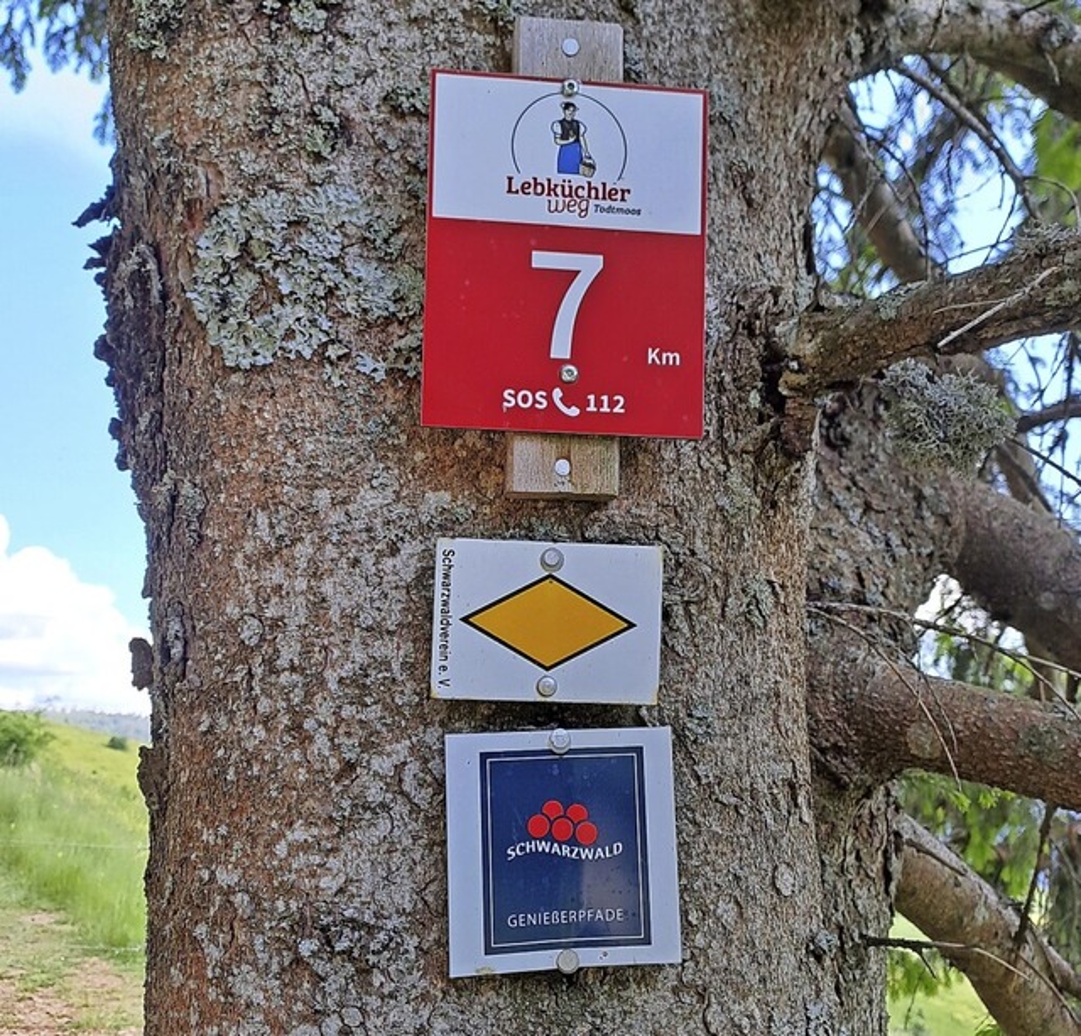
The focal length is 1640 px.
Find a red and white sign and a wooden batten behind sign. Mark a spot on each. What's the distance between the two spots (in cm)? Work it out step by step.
Red and white sign: pixel (566, 259), depth ≈ 80.9 cm
Wooden batten behind sign: pixel (566, 452), depth ≈ 80.5 cm
Gap across the image ≈ 9.5 cm
Depth gap = 80.9 − 80.5 = 0.4 cm
Distance = √(gap across the image² + depth gap²) = √(9.5² + 0.4²) = 9.5 cm
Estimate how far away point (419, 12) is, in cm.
83.5
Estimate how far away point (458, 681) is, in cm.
78.0
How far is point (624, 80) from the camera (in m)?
0.852
